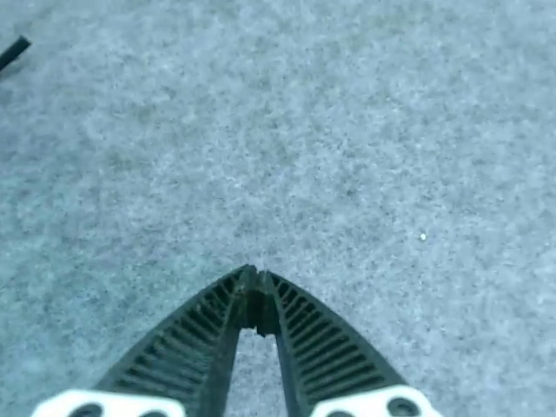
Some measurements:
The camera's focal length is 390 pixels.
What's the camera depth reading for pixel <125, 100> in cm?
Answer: 14.9
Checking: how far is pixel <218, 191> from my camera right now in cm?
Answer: 14.3
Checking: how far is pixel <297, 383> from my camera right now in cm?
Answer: 8.3
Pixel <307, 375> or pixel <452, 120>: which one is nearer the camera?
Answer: pixel <307, 375>
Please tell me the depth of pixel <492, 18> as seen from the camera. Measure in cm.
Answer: 15.7
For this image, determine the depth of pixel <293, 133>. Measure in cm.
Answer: 14.8
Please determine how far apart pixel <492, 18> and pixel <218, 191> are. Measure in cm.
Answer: 12.9
